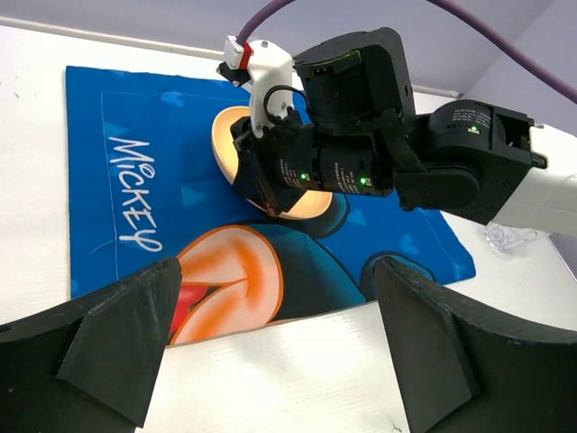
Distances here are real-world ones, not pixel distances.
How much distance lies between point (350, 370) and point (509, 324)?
0.380 meters

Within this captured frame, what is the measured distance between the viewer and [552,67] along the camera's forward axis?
76.6 cm

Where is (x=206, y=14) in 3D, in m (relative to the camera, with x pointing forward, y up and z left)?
(0.590, 0.349, 0.144)

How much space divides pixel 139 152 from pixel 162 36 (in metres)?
0.265

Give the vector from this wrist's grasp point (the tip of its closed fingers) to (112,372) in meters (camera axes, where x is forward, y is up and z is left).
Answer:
(-0.056, -0.024, 0.042)

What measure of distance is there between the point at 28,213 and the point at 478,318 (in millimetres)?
441

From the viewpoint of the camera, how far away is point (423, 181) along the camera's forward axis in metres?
0.239

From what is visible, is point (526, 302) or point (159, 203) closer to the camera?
point (159, 203)

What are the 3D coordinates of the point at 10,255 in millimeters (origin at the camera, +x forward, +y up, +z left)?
(349, -34, 281)

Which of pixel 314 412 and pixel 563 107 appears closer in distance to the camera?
pixel 314 412

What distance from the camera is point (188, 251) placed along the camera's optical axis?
1.379 ft

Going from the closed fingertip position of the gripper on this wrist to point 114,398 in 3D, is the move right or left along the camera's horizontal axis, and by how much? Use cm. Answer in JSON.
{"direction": "left", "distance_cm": 4.2}

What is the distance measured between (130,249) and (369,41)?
32.4 cm

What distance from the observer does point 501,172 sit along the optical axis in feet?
0.739

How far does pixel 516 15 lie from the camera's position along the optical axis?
0.766 m

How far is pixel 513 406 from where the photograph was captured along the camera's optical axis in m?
0.061

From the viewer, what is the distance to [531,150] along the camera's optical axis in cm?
22.7

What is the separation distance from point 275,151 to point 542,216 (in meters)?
0.211

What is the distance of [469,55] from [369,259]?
0.637m

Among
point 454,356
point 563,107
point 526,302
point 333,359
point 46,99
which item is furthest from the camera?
point 563,107

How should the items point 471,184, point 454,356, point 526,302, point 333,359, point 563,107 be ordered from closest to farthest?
point 454,356, point 471,184, point 333,359, point 526,302, point 563,107

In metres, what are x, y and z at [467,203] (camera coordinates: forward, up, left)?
(0.240, 0.012, -0.121)

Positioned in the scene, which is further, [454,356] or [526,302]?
[526,302]

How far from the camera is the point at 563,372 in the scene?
50 mm

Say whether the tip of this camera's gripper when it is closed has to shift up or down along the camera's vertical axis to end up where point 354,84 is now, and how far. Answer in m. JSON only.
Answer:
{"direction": "up", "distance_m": 0.106}

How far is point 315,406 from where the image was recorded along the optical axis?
0.384 meters

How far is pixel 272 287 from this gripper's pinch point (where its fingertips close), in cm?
29.6
